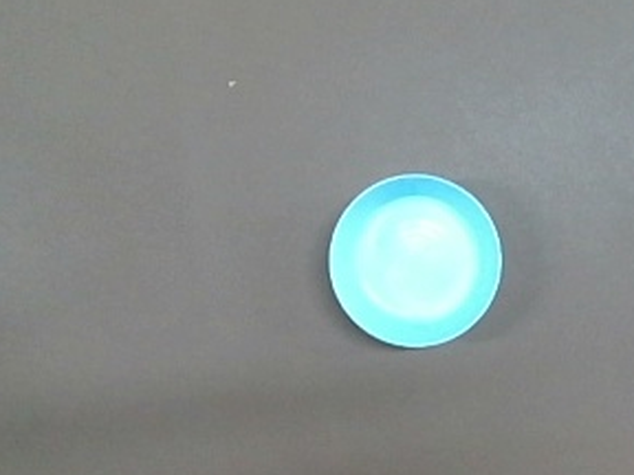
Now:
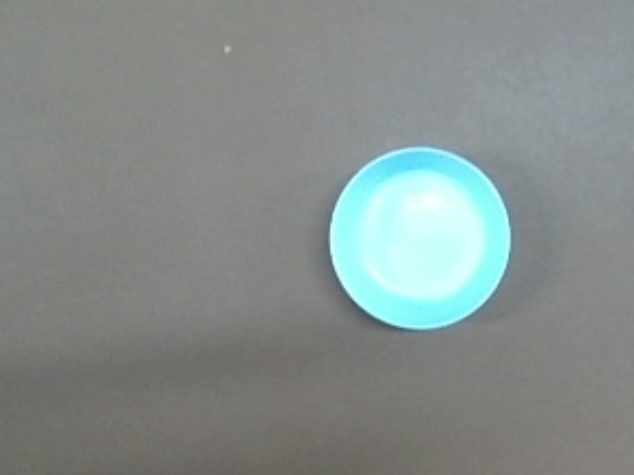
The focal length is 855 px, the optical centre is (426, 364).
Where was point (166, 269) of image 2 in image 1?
[172, 293]
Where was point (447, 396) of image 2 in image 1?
[444, 414]
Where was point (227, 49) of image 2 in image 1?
[232, 84]
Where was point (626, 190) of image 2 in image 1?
[613, 213]
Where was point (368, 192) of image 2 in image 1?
[365, 218]
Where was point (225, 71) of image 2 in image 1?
[230, 105]
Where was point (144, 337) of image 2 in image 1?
[151, 359]
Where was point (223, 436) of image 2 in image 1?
[227, 454]
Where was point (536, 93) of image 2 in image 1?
[525, 122]
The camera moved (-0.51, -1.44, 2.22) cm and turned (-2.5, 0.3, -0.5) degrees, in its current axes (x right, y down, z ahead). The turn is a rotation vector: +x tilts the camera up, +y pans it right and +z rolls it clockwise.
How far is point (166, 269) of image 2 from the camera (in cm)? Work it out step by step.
Same point in image 1: (172, 293)
Lens distortion: small
Corrected for the turn = (172, 293) rotated by (2.5, -0.3, 0.5) degrees = (167, 253)
Parallax in y = 253 - 269 = -16 px
Pixels from centre = 253 - 364 = -111 px
Depth = (focal length * move down - pixels from centre * move ahead) / parallax = (855 * (-1.44) - (-111) * 2.22) / (-16) = (-1231.2 - (-246.42)) / (-16) = -984.78 / (-16) = 61.5 cm
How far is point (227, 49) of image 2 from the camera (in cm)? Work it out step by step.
Same point in image 1: (232, 84)
Lens distortion: small
Corrected for the turn = (232, 84) rotated by (2.5, -0.3, 0.5) degrees = (227, 40)
Parallax in y = 40 - 49 = -9 px, too small to triangulate
Depth ~ 58.7 cm
